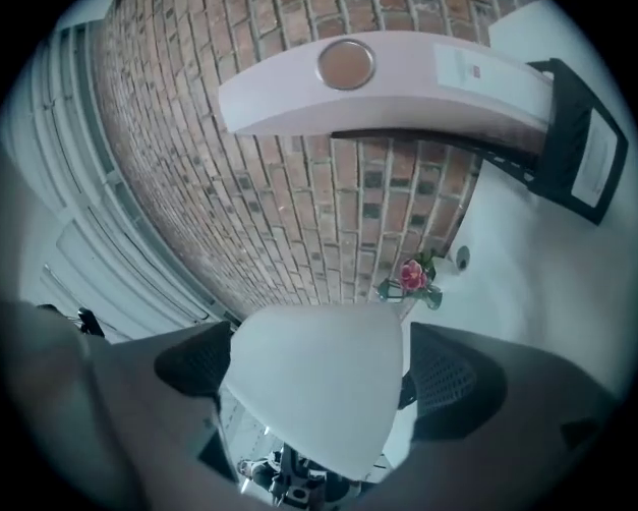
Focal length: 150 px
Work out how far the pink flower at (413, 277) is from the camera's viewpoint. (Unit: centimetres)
31.2 centimetres
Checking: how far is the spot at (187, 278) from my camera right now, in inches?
52.4 inches
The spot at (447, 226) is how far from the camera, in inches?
12.3 inches
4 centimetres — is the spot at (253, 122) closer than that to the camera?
nope
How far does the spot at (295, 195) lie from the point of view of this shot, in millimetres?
382 millimetres
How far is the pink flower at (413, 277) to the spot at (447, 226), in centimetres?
15.9 centimetres
